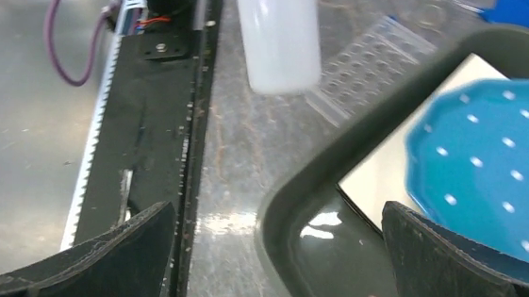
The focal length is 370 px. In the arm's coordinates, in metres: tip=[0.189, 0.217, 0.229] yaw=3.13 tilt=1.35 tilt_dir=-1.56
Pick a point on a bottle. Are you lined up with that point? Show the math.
Bottle: at (276, 12)
Going straight down, the gripper lands at: (302, 291)
Gap right in the image ≈ -0.004 m
Gap up in the image ≈ 0.160 m
Image right, in the arm's axes = (cos(yaw), sin(yaw)) = (cos(3.13), sin(3.13)) = (-1.000, 0.012)
Image up, in the arm's axes = (-sin(yaw), cos(yaw)) = (-0.012, -1.000)
Move = gap right · image right + gap up · image up = -0.004 · (-1.000, 0.012) + 0.160 · (-0.012, -1.000) = (0.002, -0.160) m
Goal = tip + move = (0.189, 0.217) + (0.002, -0.160) = (0.191, 0.057) m
Distance to move = √(0.002² + (-0.160)²) = 0.160 m
Lined up (within 0.02 m)? 0.160 ≥ 0.02, so no
